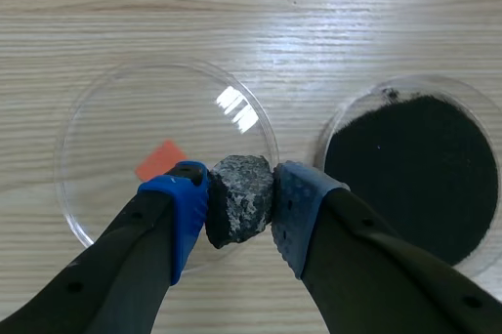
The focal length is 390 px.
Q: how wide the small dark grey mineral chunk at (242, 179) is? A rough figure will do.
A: 2 centimetres
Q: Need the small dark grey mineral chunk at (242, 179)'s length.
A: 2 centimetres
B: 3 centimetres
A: B
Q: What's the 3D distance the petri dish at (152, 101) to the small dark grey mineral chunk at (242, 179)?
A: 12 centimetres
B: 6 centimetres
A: B
